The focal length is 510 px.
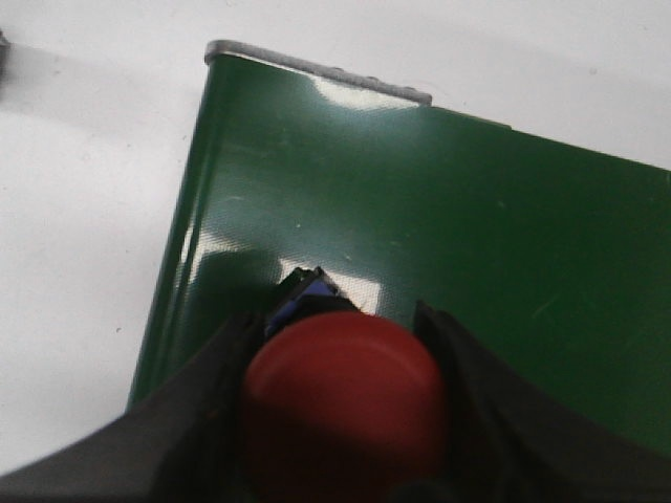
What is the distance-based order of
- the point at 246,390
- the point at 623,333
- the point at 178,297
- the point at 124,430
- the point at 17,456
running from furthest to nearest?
the point at 17,456 → the point at 623,333 → the point at 178,297 → the point at 246,390 → the point at 124,430

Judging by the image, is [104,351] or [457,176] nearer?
[457,176]

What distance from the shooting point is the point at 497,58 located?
0.271 meters

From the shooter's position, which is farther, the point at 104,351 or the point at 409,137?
the point at 104,351

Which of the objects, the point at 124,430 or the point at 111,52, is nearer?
the point at 124,430

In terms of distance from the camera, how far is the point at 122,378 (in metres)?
0.225

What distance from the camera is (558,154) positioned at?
0.194m

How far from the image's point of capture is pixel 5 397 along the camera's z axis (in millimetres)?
217

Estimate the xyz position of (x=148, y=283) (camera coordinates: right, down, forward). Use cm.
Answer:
(-8.4, 2.5, 23.0)

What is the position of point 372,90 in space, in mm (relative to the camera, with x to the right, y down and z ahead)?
(13, -49, 182)

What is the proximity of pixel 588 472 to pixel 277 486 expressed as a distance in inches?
2.06

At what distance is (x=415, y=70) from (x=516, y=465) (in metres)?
0.222

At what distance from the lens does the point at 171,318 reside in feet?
0.545

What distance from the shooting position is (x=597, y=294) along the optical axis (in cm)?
19.2

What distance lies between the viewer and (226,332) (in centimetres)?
11.1

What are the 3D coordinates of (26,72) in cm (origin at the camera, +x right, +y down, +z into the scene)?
(-13.6, -6.8, 22.8)

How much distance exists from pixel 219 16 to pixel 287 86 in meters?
0.094

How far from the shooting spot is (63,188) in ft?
0.746

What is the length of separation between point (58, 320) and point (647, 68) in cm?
32.5

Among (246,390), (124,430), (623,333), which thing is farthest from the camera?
(623,333)

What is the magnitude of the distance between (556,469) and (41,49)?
25.4cm

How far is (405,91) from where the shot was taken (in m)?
0.184

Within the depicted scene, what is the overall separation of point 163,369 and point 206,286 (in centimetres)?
2.9
